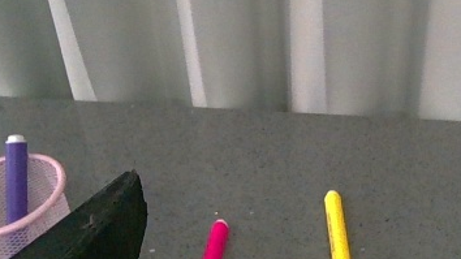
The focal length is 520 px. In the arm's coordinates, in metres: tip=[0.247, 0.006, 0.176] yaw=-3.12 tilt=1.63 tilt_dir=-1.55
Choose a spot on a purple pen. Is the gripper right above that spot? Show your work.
Purple pen: pixel (14, 145)
Where the gripper would land: below the picture
Error right in the picture ≈ -0.241 m
Error up in the picture ≈ 0.253 m
Picture right, in the arm's axes = (cos(yaw), sin(yaw)) = (cos(-3.12), sin(-3.12)) = (-1.000, -0.022)
Picture up, in the arm's axes = (-sin(yaw), cos(yaw)) = (0.022, -1.000)
Move = error right × picture right + error up × picture up = -0.241 × (-1.000, -0.022) + 0.253 × (0.022, -1.000) = (0.247, -0.248) m
Target = tip + move = (0.247, 0.006) + (0.247, -0.248) = (0.494, -0.242) m
Distance to move = √(0.247² + (-0.248)²) = 0.350 m
Lined up (within 0.02 m)? 0.350 ≥ 0.02, so no
